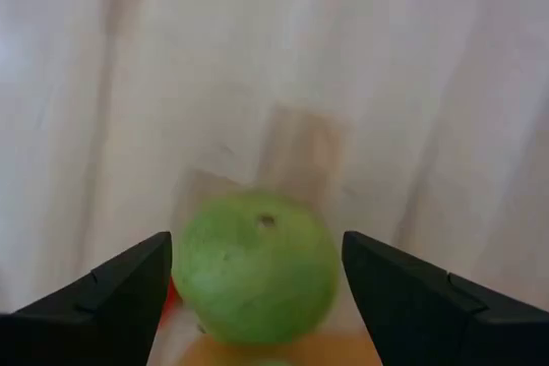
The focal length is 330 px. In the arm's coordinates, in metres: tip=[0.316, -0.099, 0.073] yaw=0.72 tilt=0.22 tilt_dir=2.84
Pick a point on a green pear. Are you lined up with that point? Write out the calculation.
Green pear: at (256, 266)
Going straight down, the gripper lands at: (262, 221)
Offset right in the image ≈ -0.002 m
Offset up in the image ≈ -0.016 m
Image right, in the arm's axes = (cos(yaw), sin(yaw)) = (cos(0.72), sin(0.72)) = (0.752, 0.659)
Image up, in the arm's axes = (-sin(yaw), cos(yaw)) = (-0.659, 0.752)
Move = offset right · image right + offset up · image up = -0.002 · (0.752, 0.659) + (-0.016) · (-0.659, 0.752) = (0.009, -0.013) m
Goal = tip + move = (0.316, -0.099) + (0.009, -0.013) = (0.325, -0.112) m
Length of the move = √(0.009² + (-0.013)²) = 0.016 m
Lined up (within 0.02 m)? 0.016 < 0.02, so yes
